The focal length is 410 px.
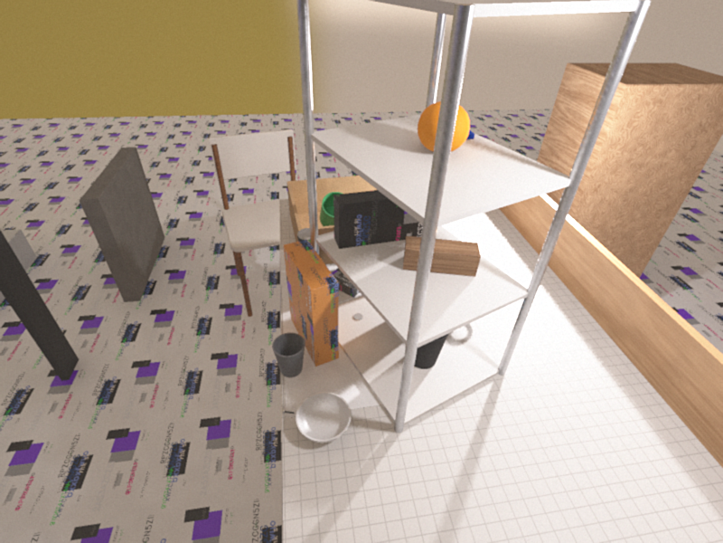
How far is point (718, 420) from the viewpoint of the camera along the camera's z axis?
71.7cm

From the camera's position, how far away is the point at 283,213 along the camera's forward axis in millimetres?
1370

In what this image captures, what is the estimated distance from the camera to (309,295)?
2.462 feet

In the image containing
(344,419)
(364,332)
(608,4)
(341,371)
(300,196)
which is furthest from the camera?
(300,196)

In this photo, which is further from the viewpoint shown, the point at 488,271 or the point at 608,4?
the point at 488,271

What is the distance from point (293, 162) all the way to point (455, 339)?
1584 mm

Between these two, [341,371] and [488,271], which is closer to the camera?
[488,271]

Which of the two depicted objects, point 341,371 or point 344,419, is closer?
point 344,419

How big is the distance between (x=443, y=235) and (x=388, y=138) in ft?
0.850

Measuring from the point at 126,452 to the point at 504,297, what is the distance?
162.3cm

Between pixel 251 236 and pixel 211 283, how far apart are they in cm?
59.7

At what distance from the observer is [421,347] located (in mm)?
803

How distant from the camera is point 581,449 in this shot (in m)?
0.736

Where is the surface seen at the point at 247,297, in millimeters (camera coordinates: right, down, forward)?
(-601, 135, 2131)

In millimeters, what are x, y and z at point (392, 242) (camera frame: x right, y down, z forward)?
(64, -59, 838)

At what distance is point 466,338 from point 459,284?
0.240 meters

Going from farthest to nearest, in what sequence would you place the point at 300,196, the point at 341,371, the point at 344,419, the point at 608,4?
the point at 300,196
the point at 341,371
the point at 344,419
the point at 608,4

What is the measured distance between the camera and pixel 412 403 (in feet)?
2.593

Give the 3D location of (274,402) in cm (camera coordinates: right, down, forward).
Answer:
(-38.8, 58.0, 180.1)

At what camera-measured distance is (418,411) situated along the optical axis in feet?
2.547

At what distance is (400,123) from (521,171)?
264 mm

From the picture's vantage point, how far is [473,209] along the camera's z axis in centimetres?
51.2

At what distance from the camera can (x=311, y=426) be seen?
29.54 inches
